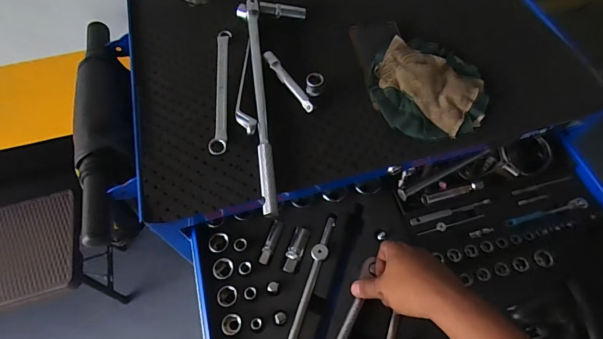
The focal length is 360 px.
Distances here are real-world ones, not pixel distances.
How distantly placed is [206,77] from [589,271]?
58.5 centimetres

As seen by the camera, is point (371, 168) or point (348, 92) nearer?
point (371, 168)

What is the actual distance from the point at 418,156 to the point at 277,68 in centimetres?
23.9

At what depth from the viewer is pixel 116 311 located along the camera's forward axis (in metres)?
1.20

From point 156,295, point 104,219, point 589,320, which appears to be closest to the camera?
point 589,320

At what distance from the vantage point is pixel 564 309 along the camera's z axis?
1.450 feet

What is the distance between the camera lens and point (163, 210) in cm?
45.3

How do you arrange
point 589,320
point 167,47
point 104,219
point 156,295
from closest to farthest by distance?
point 589,320
point 104,219
point 167,47
point 156,295

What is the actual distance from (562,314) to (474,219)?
15.0 centimetres

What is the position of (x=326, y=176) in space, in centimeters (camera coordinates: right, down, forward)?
(3.4, 0.9, 48.4)

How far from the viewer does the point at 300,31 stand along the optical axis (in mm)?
582

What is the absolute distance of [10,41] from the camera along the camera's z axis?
2.682ft

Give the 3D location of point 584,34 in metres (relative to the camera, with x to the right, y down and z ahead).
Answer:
(1.443, -0.692, 1.863)

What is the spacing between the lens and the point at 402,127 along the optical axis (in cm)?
49.6

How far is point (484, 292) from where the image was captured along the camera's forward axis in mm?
468

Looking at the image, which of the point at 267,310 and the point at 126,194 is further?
the point at 126,194

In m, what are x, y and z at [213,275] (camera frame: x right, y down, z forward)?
(-0.116, 0.140, 0.482)

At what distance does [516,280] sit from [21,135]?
1364 millimetres

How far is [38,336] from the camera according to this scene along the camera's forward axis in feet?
3.73

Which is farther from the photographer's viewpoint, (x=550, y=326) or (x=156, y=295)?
(x=156, y=295)

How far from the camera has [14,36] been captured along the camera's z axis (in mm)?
817

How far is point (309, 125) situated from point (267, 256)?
0.19m

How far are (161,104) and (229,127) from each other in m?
0.12
